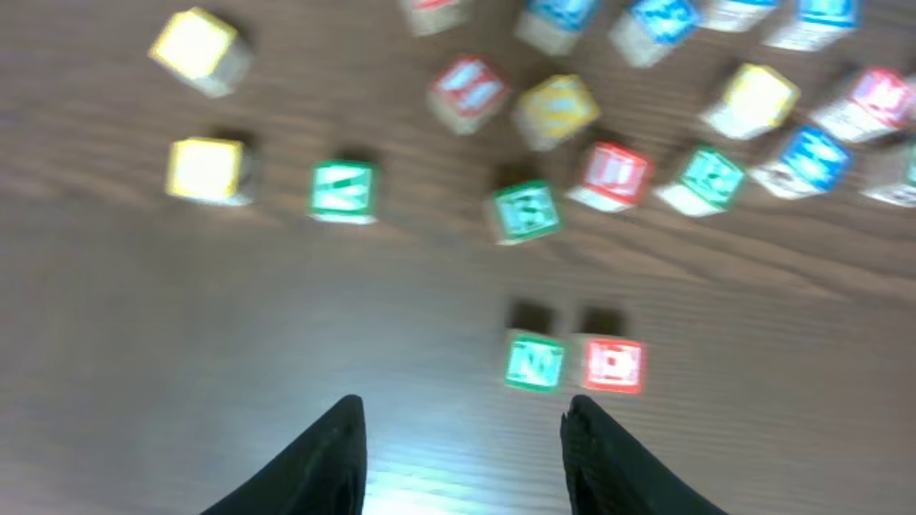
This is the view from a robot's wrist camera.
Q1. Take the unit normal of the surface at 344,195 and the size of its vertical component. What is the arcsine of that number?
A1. 89 degrees

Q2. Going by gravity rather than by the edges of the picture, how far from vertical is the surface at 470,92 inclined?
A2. 89 degrees

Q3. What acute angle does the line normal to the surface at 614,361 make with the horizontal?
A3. 89 degrees

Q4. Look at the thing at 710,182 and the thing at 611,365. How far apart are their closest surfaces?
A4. 9 cm

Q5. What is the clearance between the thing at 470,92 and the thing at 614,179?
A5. 6 cm

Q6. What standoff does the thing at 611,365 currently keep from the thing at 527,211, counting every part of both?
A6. 6 cm

